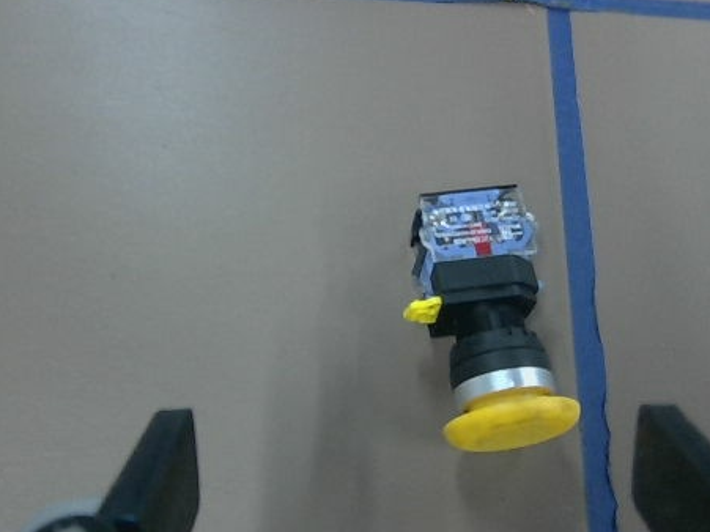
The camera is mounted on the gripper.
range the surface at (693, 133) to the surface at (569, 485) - 147 mm
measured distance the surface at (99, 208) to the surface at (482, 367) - 143 mm
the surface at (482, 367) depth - 212 mm
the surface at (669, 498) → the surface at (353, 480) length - 116 mm
